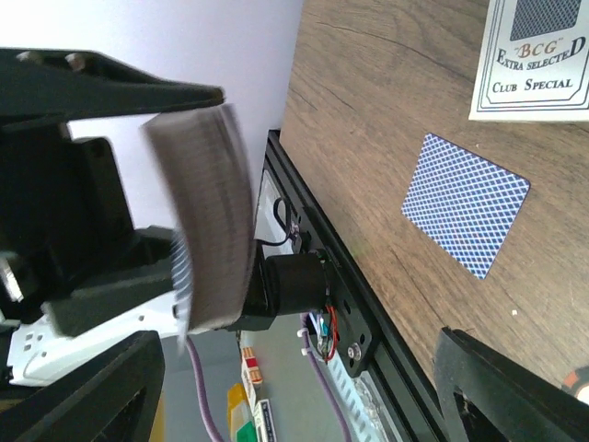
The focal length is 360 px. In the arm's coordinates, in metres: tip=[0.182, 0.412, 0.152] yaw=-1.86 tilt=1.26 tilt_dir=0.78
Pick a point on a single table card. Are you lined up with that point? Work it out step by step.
Single table card: at (465, 203)
Where the gripper would land, going straight down: right of the image
Error right in the image: about -0.080 m
Error up in the image: about 0.050 m
Image right, in the arm's axes = (cos(yaw), sin(yaw)) = (cos(-1.86), sin(-1.86)) = (-0.285, -0.958)
Image up, in the arm's axes = (-sin(yaw), cos(yaw)) = (0.958, -0.285)
Move = error right * image right + error up * image up = -0.080 * (-0.285, -0.958) + 0.050 * (0.958, -0.285) = (0.071, 0.062) m
Target = tip + move = (0.182, 0.412) + (0.071, 0.062) = (0.253, 0.474) m
Length of the move = sqrt(0.071^2 + 0.062^2) = 0.094 m
Lined up (within 0.02 m)? 0.094 >= 0.02, so no
